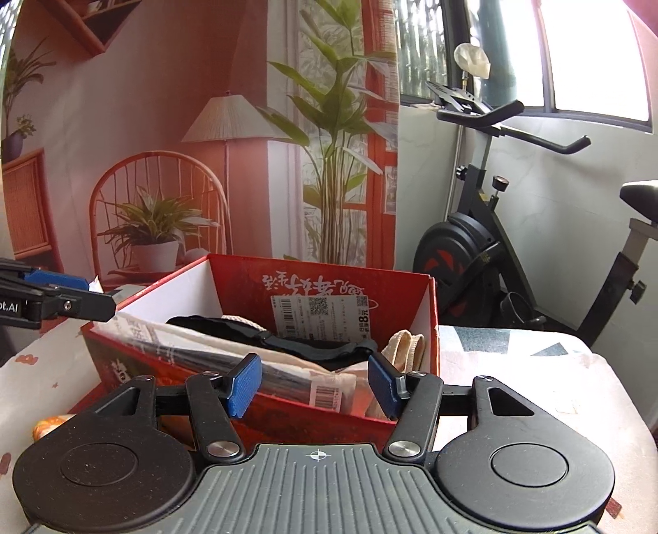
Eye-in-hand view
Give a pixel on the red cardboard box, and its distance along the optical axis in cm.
column 243, row 283, 43.0 centimetres
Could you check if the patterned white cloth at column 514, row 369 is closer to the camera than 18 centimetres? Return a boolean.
false
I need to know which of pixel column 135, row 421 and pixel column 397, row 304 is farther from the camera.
pixel column 397, row 304
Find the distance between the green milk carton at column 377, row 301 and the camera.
I don't see the green milk carton anywhere in the frame.
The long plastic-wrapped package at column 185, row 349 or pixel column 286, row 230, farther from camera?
pixel column 286, row 230
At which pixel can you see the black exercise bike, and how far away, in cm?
column 485, row 246, 88.7 centimetres
